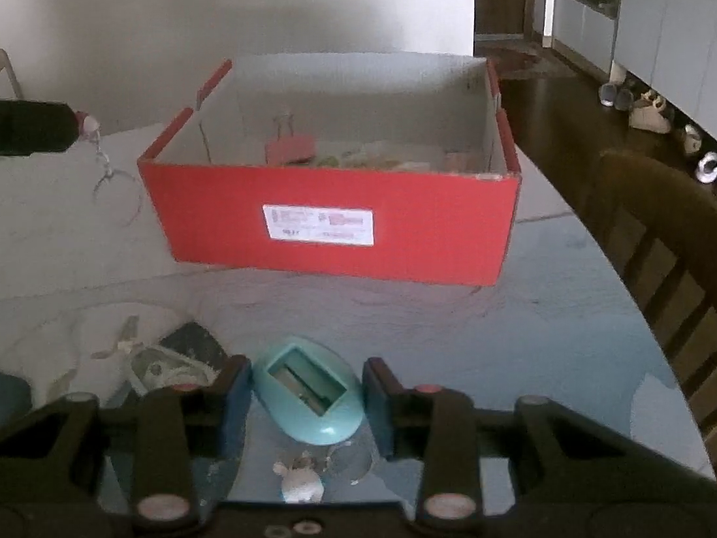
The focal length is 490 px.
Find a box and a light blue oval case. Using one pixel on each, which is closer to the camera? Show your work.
Box: at (422, 222), depth ≈ 32.1 cm
Light blue oval case: at (306, 387), depth ≈ 14.6 cm
Compare the depths: 14.6 < 32.1
Closer to the camera: light blue oval case
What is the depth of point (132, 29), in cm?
107.3
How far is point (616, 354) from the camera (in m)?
0.292
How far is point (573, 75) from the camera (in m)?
2.262
